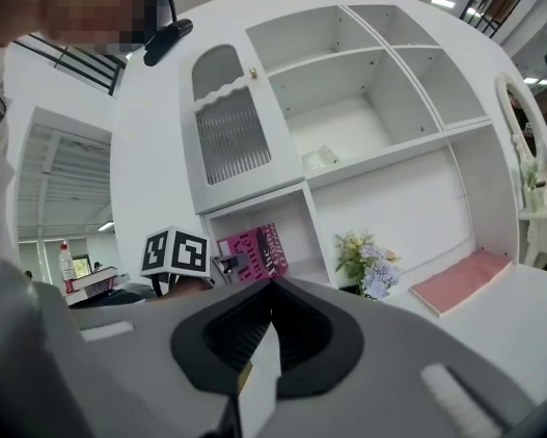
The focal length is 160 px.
- Tell me the distance from the camera to the spot at pixel <169, 240>. Measure in mm.
- ~178 mm
- How far does the book at <253, 249> lie from the point of view of this shot (mm)?
- ~395 mm
- Compared to the spot at pixel <207, 109>, how much farther from the lens is the spot at pixel <151, 147> (mm)?
- ~302 mm
- how far away is the spot at pixel <279, 178> from the camera in this shot
Measure in mm.
- ~336 mm
- what's the real distance the spot at pixel <169, 240> to the book at <253, 249>
Measure in mm.
- ~237 mm
- Could you estimate how far the spot at pixel <221, 196> is from the camera (mm)?
- ~374 mm
